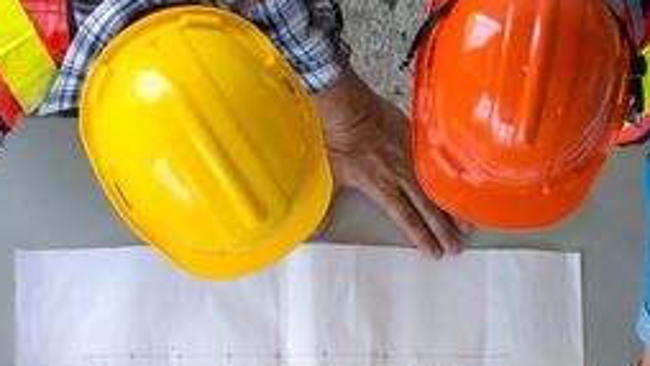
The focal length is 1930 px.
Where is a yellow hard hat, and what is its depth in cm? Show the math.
Location: (206, 142)
Edge pixels: (131, 26), (280, 257)
Size in pixels = sqrt((280 - 131)**2 + (257 - 26)**2) = 275 px
Physical size ~ 24.3 cm
Distance = focal length * physical size / size in pixels = 1930 * 24.3 / 275 = 170.5 cm
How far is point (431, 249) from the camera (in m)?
2.18
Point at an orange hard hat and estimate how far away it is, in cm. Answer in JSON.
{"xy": [520, 85], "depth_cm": 171.4}
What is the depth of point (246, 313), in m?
2.16
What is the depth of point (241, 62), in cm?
169.9
